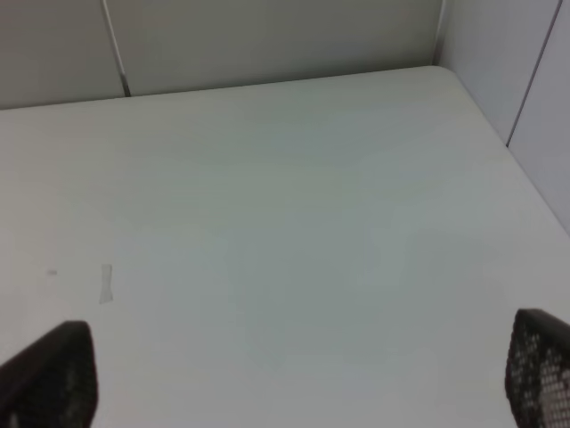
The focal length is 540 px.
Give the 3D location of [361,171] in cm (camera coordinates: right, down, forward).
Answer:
(7.7, -4.6, 56.1)

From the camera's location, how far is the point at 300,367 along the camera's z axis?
0.406 meters

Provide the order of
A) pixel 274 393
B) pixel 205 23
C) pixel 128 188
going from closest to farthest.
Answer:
1. pixel 274 393
2. pixel 128 188
3. pixel 205 23

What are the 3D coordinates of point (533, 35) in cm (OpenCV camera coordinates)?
(23.2, -17.0, 51.6)

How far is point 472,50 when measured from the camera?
2.090 ft

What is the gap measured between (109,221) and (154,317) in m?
0.123

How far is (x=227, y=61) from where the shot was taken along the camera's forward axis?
684mm

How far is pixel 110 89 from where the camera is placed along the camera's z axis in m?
0.687

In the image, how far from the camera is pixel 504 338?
0.423 meters

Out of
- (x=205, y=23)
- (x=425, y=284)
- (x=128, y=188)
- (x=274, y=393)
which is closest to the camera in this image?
(x=274, y=393)

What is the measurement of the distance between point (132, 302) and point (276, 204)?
0.164 metres

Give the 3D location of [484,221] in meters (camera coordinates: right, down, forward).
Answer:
(0.185, 0.005, 0.510)

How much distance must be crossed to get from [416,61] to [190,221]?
0.407 meters

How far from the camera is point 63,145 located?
1.964ft

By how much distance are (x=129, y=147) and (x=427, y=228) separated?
12.92 inches

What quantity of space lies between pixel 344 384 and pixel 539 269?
0.205 meters

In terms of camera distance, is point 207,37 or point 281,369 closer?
point 281,369

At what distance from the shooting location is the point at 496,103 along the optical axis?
0.600 metres

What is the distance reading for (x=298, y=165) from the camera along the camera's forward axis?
56.9 cm

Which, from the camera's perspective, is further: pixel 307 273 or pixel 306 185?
pixel 306 185

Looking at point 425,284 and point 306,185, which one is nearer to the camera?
point 425,284

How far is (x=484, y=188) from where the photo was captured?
0.542 meters

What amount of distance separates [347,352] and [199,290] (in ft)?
0.438
